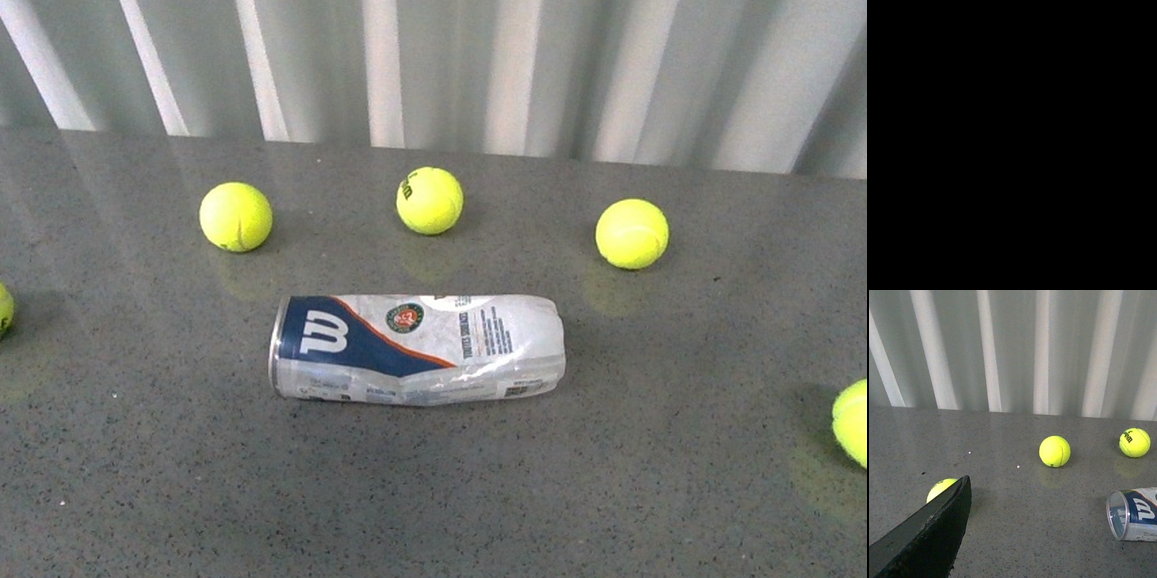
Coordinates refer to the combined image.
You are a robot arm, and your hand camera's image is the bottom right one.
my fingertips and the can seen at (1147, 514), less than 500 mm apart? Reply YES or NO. YES
